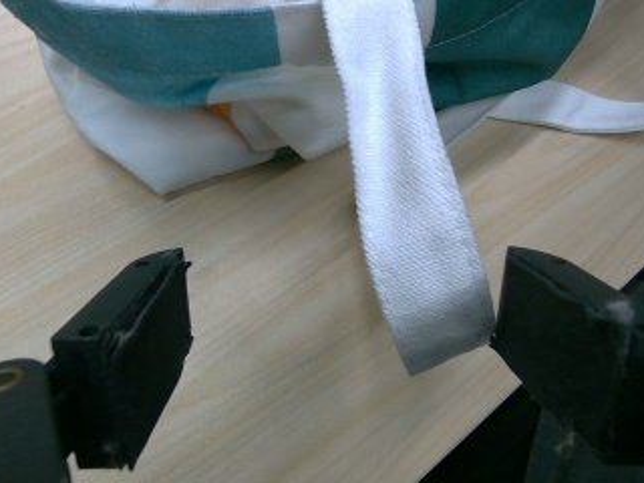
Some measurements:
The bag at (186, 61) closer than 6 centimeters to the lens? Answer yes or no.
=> no
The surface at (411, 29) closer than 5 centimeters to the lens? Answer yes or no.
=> no
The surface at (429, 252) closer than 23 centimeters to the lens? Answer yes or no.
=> yes
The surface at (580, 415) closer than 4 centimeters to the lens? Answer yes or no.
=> no
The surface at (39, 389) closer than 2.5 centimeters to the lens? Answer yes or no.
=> no
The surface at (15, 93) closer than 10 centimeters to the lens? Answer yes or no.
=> no
